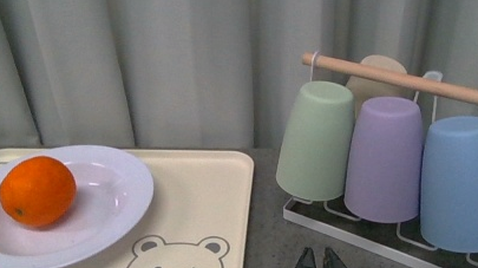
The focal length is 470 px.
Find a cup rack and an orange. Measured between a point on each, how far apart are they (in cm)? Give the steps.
Cup rack: pixel (397, 242), depth ≈ 50.6 cm
Orange: pixel (37, 190), depth ≈ 50.1 cm
Offset across the image ≈ 39.1 cm
Depth offset = 50.6 - 50.1 = 0.5 cm
Distance = √(offset across the image² + depth offset²) = √(39.1² + 0.5²) = 39.1 cm
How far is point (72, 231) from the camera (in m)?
0.535
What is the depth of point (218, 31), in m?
0.595
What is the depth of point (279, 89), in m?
0.656
